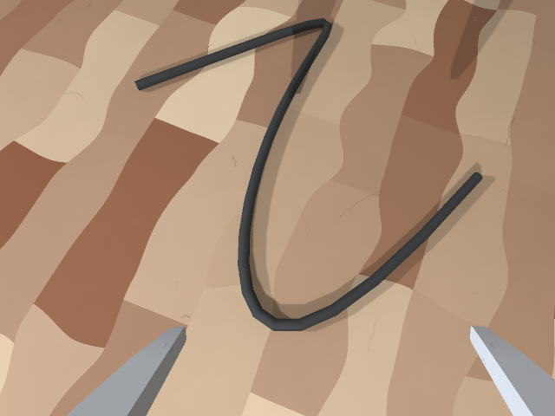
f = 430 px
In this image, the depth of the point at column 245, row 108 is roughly 273 millimeters.
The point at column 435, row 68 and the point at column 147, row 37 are 197 millimeters apart.
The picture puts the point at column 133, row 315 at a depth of 220 millimeters.
